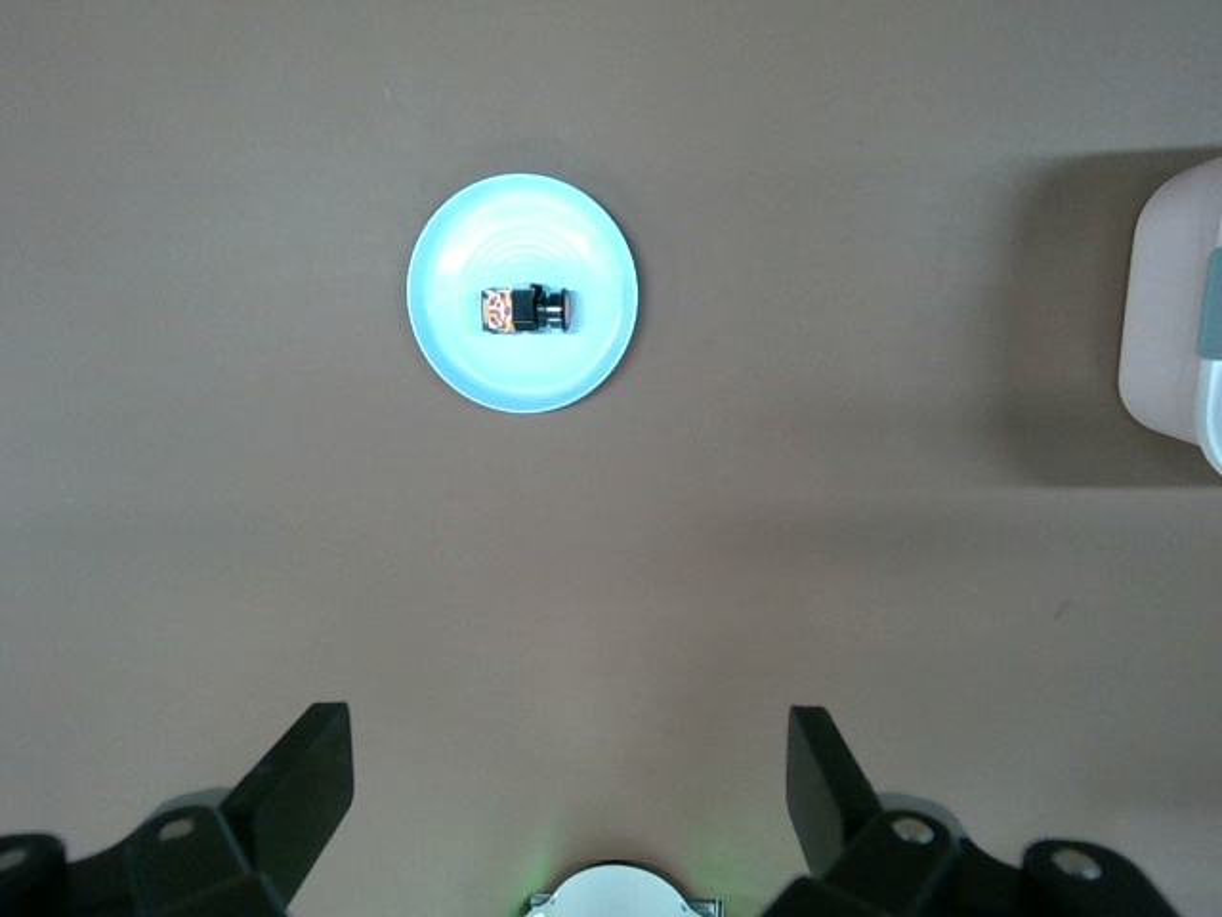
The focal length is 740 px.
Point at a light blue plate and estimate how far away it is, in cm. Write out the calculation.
Pixel: (510, 230)
Endpoints: (522, 174), (522, 411)
Apparent span = 411 - 174 = 237 px
Actual span ~ 18.4 cm
Distance = focal length * actual span / apparent span = 740 * 18.4 / 237 = 57.5 cm
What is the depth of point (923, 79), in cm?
54.4
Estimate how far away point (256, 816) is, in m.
0.11
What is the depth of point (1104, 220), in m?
0.56
